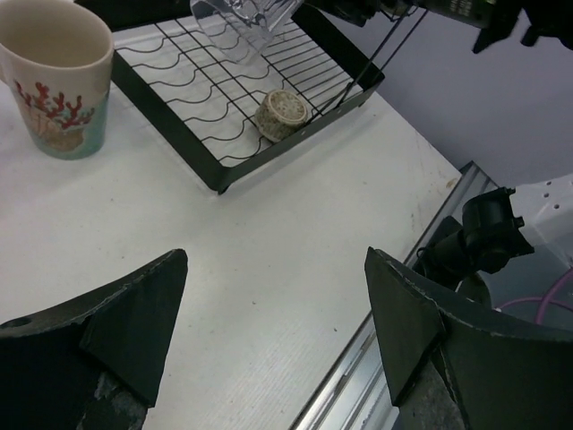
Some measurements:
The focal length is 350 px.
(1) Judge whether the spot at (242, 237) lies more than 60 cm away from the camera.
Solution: no
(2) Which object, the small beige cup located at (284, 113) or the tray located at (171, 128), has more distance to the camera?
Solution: the small beige cup
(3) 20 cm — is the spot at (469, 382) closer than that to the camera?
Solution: yes
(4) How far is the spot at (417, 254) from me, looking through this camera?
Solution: about 53.3 cm
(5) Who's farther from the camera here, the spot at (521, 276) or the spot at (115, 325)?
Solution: the spot at (521, 276)
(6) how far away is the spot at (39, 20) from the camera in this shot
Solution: about 31.9 cm
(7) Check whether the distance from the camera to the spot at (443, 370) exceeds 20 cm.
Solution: no
